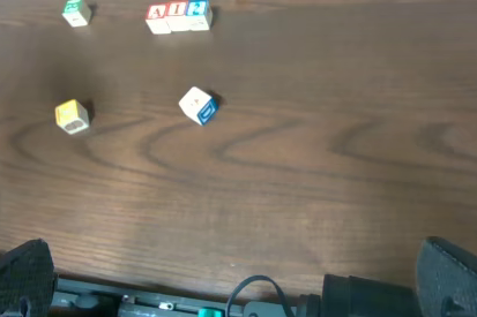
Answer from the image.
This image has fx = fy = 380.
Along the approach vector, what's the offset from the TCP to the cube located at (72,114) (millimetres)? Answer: 381 mm.
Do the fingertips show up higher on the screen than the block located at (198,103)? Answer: No.
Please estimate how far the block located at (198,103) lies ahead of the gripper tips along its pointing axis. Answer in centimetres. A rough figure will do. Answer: 35 cm.
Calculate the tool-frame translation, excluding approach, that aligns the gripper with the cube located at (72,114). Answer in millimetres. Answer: 208 mm left and 114 mm down.
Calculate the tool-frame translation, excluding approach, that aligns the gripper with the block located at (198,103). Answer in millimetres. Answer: 39 mm left and 88 mm down.
